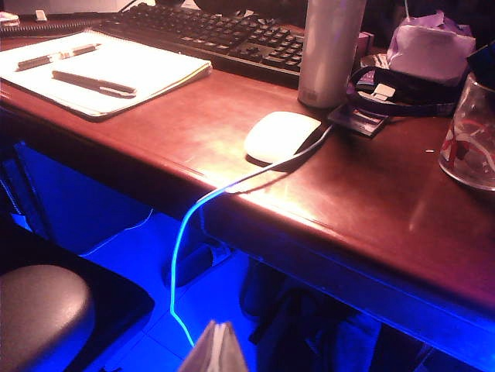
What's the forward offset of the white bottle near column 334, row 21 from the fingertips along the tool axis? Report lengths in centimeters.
around 38.1cm

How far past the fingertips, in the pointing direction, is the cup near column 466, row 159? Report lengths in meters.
around 0.236m

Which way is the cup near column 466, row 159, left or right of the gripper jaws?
right

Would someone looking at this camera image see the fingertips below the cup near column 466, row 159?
yes

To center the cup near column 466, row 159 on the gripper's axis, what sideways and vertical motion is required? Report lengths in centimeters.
right: 20.4cm; down: 5.7cm

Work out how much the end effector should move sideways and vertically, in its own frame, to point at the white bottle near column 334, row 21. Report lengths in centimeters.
right: 9.8cm; up: 4.9cm

